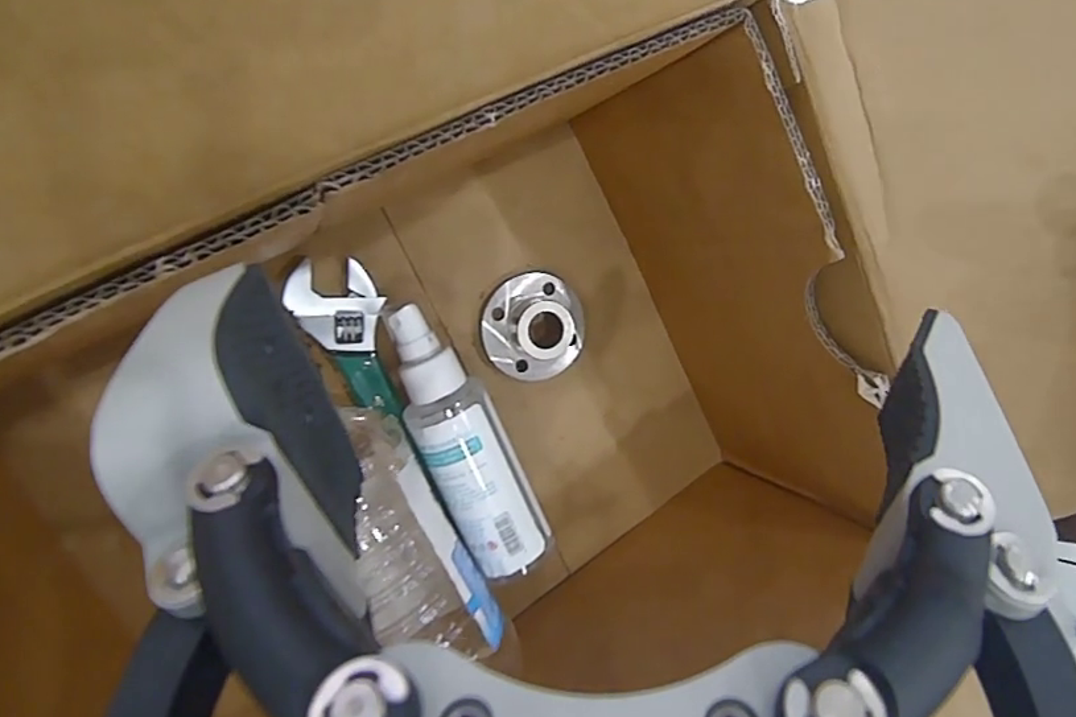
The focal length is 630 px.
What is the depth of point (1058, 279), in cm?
23.4
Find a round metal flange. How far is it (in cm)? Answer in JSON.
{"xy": [531, 329], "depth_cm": 31.7}
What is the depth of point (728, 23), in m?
0.206
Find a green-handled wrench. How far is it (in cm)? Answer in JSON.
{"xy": [333, 321], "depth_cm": 27.4}
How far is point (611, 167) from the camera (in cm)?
32.2
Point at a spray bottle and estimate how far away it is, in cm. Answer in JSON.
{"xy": [458, 441], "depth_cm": 28.2}
